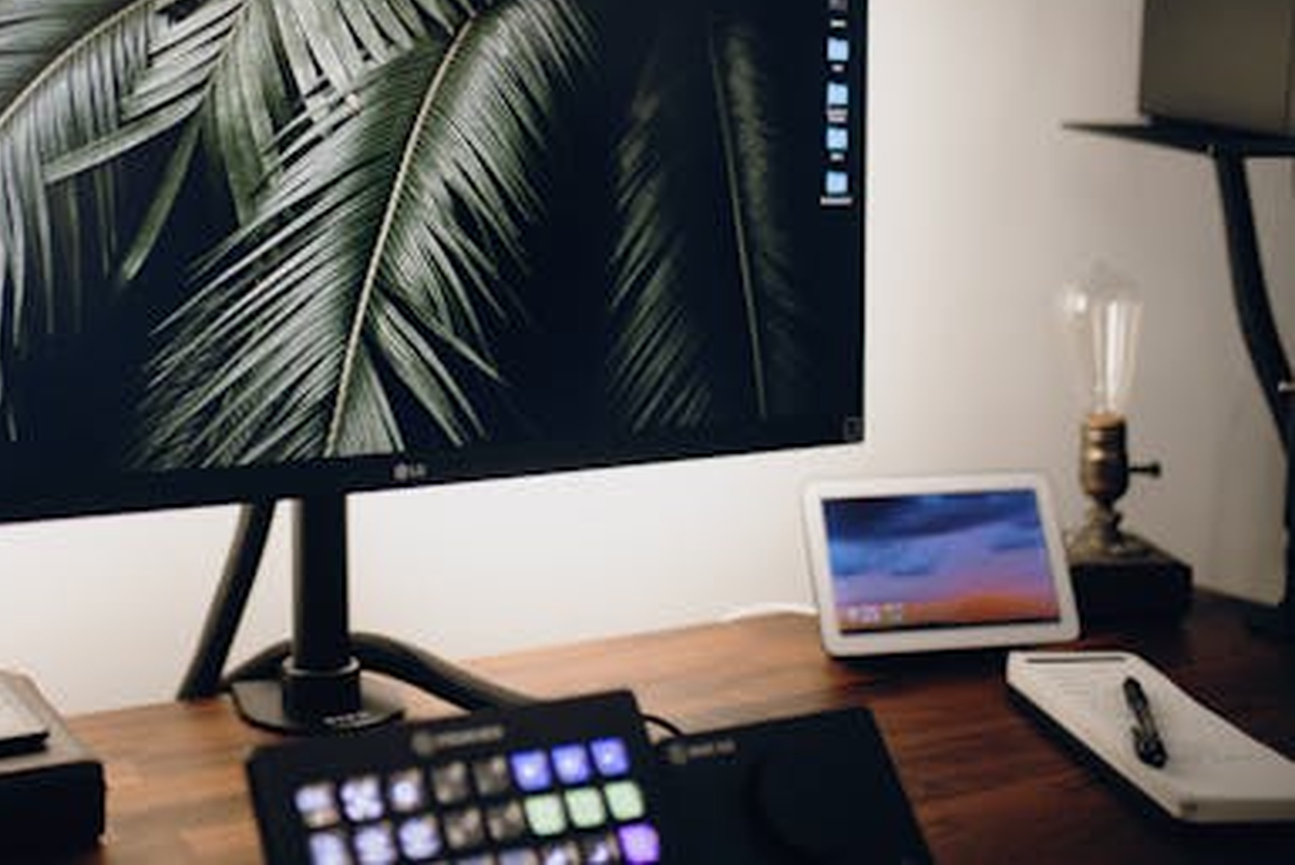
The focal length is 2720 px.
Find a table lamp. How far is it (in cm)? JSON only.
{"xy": [1108, 456], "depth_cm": 191.1}
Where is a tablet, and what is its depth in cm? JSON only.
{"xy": [936, 563], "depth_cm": 177.6}
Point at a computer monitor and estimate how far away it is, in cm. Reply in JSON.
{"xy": [294, 132], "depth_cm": 152.7}
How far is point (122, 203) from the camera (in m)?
1.481
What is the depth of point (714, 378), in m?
1.660
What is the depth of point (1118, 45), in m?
2.194
